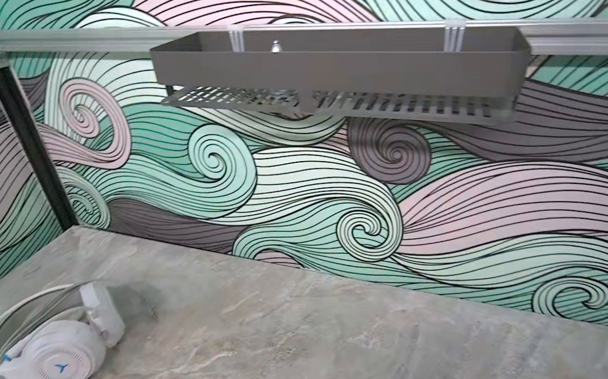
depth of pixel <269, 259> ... 74.0cm
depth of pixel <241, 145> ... 64.9cm
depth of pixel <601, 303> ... 55.4cm
